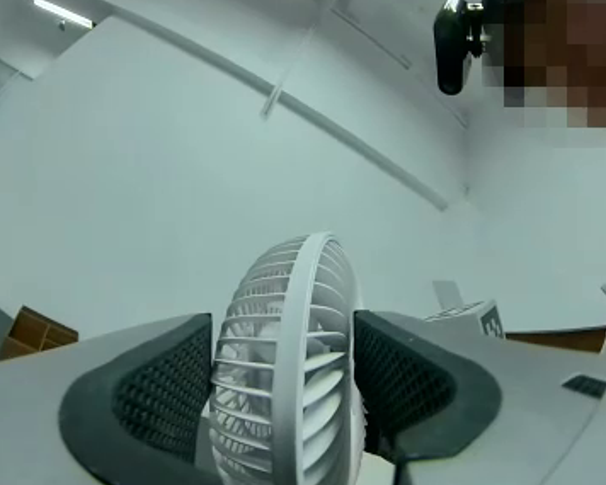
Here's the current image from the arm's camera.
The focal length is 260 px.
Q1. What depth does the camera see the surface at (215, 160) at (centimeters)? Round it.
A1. 99 centimeters

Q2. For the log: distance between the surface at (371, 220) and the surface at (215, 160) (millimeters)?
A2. 805 millimeters

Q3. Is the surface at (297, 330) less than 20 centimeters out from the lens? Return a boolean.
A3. True

